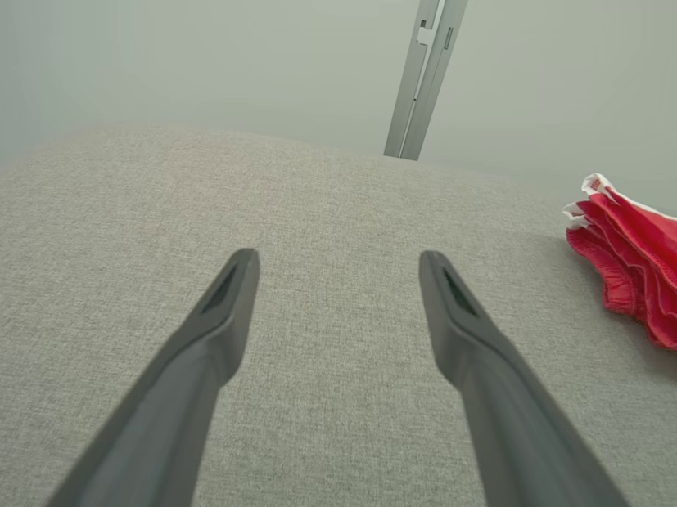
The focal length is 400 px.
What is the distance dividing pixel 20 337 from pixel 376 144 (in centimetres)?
70.0

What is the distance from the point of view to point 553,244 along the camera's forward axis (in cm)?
36.0

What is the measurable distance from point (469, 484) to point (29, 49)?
97.0 centimetres

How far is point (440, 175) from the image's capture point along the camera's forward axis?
463mm

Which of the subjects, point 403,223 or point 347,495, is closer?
point 347,495

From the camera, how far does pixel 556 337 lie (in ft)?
0.876

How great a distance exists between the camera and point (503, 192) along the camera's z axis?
0.449 meters

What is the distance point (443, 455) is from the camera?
199 mm

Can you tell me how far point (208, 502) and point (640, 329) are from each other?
301mm

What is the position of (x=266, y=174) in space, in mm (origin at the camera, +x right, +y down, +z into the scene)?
(-70, -77, 386)

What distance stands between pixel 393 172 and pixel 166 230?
0.255 metres

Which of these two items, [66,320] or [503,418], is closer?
[503,418]

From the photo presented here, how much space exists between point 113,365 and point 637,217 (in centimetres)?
35.8

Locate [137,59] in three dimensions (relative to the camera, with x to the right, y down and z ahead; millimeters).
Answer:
(-376, -366, 719)

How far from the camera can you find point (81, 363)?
0.200m

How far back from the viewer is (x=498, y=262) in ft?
1.054

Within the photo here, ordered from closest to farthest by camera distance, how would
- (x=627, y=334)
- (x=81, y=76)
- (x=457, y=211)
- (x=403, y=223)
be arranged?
(x=627, y=334) < (x=403, y=223) < (x=457, y=211) < (x=81, y=76)

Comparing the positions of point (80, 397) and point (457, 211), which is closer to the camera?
point (80, 397)

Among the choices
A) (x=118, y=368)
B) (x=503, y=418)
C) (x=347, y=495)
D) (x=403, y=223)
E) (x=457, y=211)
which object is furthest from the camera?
(x=457, y=211)

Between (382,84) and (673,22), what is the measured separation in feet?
1.670

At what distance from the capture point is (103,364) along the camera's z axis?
202 mm

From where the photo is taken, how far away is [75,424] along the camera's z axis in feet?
0.586

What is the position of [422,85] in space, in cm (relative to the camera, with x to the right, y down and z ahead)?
(15.8, -31.5, 73.8)
